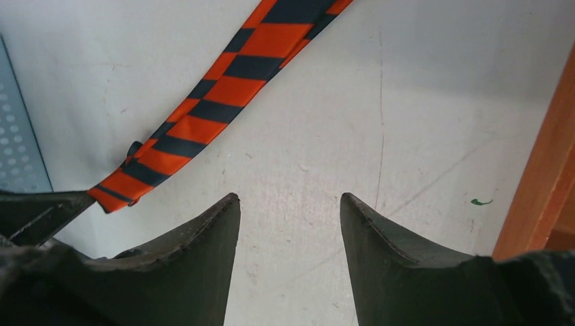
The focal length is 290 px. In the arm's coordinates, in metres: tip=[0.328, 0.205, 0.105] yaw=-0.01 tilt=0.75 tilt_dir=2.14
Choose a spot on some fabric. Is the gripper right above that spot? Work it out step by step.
Fabric: at (284, 23)
Where the gripper would land: (345, 155)
Offset right in the picture: about -0.048 m
Offset up in the picture: about 0.100 m
Picture right, in the arm's axes = (cos(yaw), sin(yaw)) = (cos(-0.01), sin(-0.01)) = (1.000, -0.010)
Picture up, in the arm's axes = (-sin(yaw), cos(yaw)) = (0.010, 1.000)
Move = offset right * picture right + offset up * picture up = -0.048 * (1.000, -0.010) + 0.100 * (0.010, 1.000) = (-0.047, 0.100) m
New position = tip + move = (0.328, 0.205) + (-0.047, 0.100) = (0.281, 0.305) m
Length of the move = sqrt((-0.047)^2 + 0.100^2) = 0.110 m
Lined up (within 0.02 m)? 0.110 >= 0.02, so no
